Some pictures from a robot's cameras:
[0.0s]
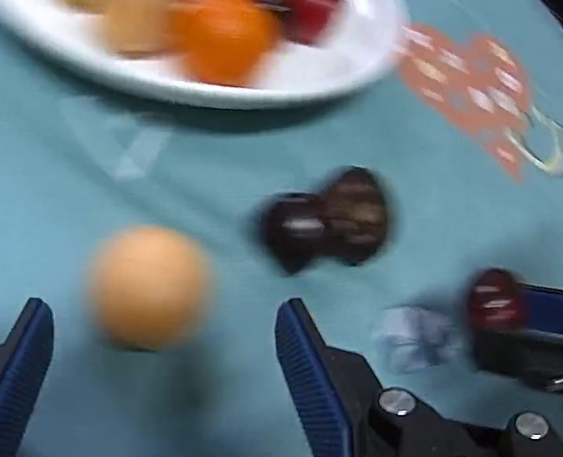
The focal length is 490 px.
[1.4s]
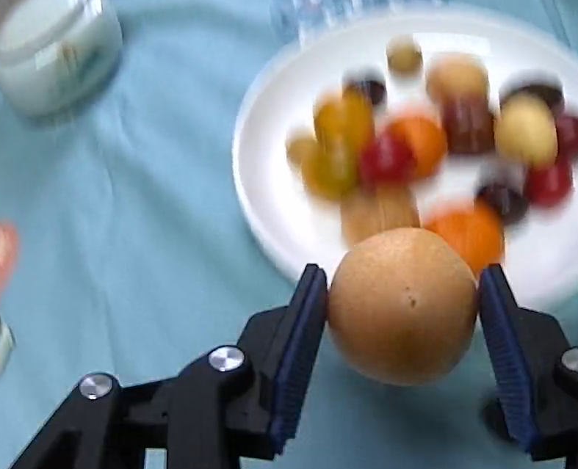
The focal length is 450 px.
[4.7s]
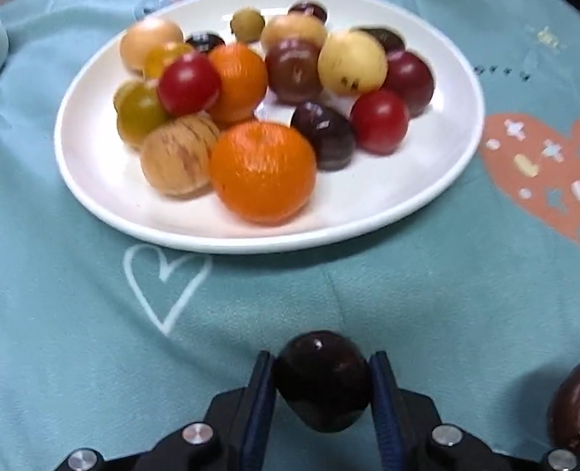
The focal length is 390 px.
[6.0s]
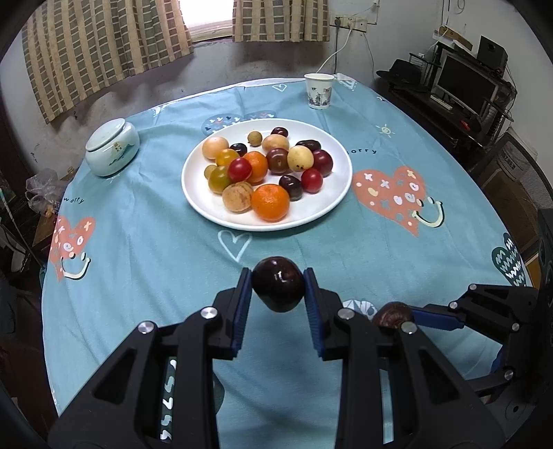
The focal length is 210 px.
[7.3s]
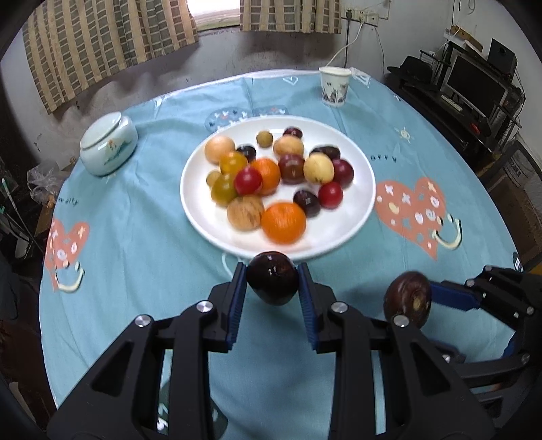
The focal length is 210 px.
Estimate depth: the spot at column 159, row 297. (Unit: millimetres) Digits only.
200
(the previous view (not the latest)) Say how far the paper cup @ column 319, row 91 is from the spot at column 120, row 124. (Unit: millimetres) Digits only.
446
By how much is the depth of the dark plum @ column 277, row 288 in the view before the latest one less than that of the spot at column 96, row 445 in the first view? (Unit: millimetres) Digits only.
39
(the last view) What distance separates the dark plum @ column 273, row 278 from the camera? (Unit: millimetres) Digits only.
108
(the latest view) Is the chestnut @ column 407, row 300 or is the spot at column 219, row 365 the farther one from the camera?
spot at column 219, row 365
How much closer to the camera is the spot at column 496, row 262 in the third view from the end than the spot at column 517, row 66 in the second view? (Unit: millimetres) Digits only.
112
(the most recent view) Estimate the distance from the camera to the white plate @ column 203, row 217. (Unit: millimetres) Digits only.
236
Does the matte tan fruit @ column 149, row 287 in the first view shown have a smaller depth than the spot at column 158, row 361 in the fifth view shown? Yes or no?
No.
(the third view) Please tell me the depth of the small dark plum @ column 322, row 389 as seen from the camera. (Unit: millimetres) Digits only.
106
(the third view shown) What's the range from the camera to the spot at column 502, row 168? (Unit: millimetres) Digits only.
209
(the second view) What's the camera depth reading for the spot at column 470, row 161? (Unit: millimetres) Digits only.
269
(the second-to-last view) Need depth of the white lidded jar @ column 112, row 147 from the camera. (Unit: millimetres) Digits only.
308
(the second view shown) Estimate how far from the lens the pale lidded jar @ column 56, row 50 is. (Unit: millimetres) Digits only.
323
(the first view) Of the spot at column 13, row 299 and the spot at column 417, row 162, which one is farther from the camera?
spot at column 417, row 162
